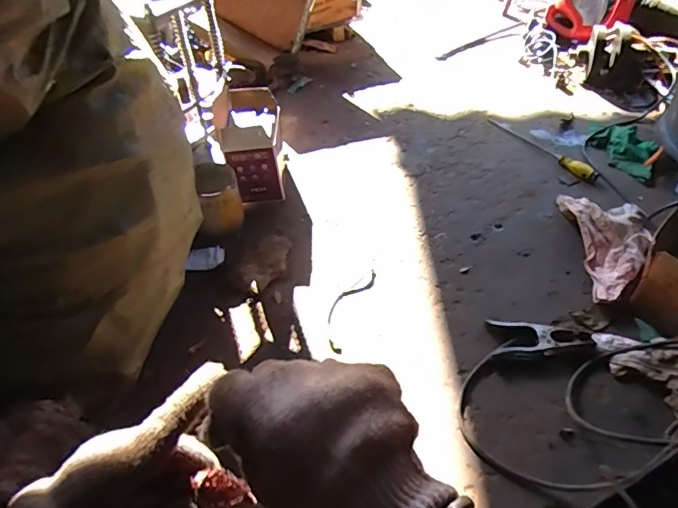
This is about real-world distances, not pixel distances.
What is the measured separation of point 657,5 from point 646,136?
681mm

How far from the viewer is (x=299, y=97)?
174.1cm

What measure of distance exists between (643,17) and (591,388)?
142.7 cm

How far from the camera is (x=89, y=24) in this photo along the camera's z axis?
0.67 metres

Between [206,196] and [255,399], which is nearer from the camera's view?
[255,399]

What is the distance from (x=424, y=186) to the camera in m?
1.32

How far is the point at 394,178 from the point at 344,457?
116.6 cm

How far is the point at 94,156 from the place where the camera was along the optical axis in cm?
77.8

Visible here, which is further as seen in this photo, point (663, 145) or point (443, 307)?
point (663, 145)

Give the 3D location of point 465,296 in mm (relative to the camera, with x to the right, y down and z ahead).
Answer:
(276, 93, 1047)

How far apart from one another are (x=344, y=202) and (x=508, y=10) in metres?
1.28

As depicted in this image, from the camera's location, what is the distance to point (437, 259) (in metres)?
1.13

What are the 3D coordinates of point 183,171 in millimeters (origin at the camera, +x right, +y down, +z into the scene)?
(-283, -151, 875)

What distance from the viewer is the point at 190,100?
1285 millimetres

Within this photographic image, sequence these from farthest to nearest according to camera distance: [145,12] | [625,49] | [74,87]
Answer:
[625,49] > [145,12] > [74,87]

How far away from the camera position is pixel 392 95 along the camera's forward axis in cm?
165.4

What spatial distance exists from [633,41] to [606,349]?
1114 millimetres

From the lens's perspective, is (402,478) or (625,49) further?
(625,49)

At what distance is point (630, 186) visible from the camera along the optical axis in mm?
1228

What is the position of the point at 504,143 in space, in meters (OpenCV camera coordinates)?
(0.487, -0.327, 1.417)

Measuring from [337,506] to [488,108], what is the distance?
5.052 ft

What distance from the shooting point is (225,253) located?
119.6cm

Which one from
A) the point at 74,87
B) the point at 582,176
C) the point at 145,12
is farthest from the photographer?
the point at 582,176
